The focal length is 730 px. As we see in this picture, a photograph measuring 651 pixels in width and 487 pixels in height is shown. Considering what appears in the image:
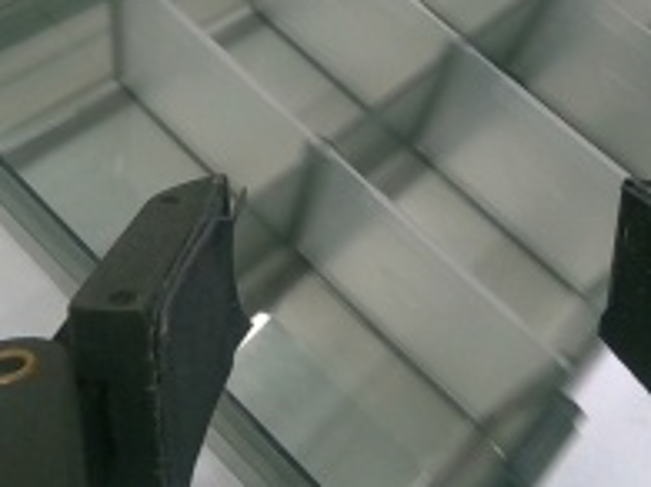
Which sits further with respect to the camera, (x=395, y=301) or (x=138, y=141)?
(x=138, y=141)

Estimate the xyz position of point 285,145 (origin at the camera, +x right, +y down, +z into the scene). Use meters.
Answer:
(-0.008, -0.021, 0.152)

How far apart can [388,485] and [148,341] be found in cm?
10.1

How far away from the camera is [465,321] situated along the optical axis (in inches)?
5.74

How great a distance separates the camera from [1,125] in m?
0.178

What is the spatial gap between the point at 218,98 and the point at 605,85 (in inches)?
4.37

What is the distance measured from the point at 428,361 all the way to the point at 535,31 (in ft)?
0.340

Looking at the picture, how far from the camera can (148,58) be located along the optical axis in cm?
17.1

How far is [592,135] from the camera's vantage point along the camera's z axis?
0.694 ft

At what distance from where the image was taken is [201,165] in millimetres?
184

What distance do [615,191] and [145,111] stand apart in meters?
0.117

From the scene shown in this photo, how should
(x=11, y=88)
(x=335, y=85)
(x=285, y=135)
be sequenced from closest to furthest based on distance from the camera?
(x=285, y=135) < (x=11, y=88) < (x=335, y=85)

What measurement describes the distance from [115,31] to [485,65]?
0.088 m

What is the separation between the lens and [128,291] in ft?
0.240

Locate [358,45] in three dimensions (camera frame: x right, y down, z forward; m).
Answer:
(0.009, -0.053, 0.191)

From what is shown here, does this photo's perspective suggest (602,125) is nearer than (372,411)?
No

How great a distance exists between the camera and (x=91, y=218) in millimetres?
172

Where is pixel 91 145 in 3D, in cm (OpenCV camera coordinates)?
(-5.8, -2.5, 18.1)

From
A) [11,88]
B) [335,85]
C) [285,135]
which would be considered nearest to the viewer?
[285,135]

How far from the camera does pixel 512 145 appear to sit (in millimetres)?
174

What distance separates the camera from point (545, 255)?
189 mm
